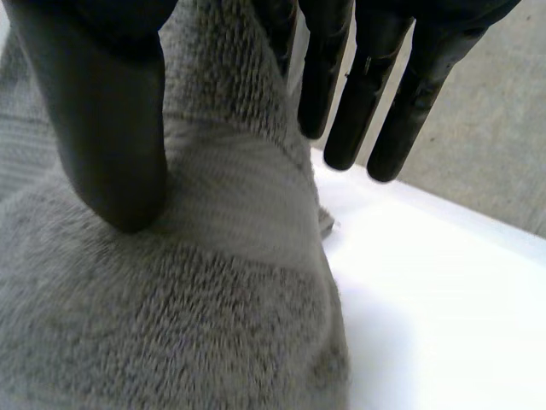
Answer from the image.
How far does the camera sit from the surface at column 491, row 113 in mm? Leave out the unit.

575

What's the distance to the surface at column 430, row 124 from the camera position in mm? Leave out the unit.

649

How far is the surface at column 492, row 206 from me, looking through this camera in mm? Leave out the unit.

589

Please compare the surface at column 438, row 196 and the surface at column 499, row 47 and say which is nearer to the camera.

surface at column 499, row 47

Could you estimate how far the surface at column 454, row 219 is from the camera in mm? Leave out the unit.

548

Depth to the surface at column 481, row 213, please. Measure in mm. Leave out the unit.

599

